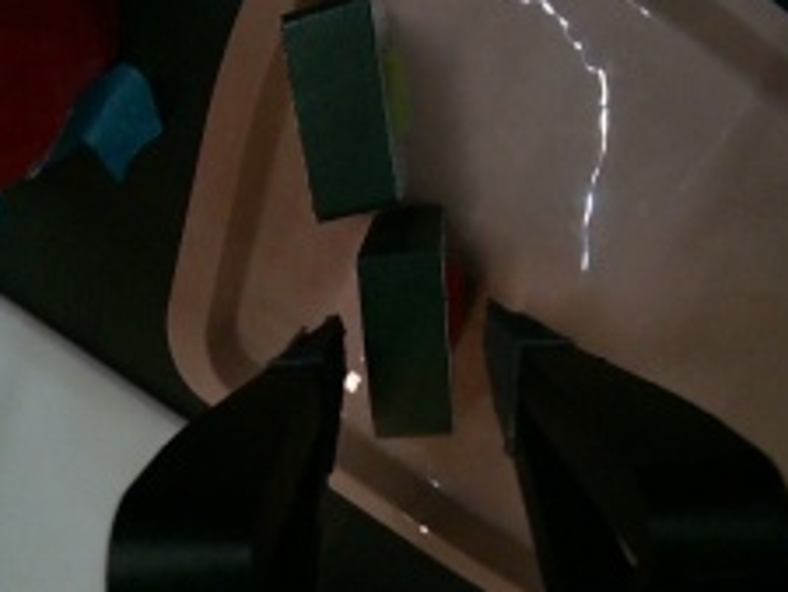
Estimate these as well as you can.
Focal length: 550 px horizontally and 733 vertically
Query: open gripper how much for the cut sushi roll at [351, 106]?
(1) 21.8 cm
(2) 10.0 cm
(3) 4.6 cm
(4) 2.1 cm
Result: (4) 2.1 cm
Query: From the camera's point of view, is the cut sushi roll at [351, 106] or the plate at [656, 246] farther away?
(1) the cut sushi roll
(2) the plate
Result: (2) the plate
